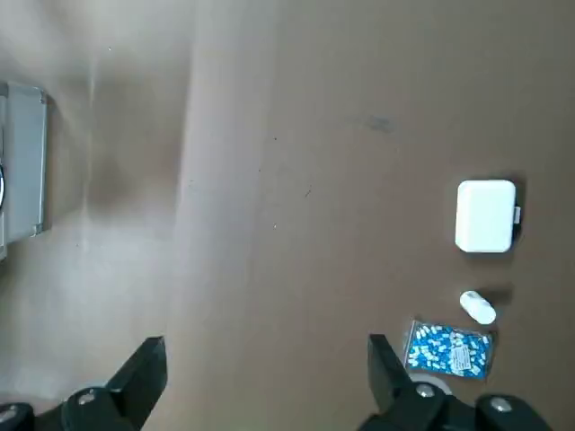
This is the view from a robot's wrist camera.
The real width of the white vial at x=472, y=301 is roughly 3.3 centimeters.
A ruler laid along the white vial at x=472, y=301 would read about 6.0 centimeters.
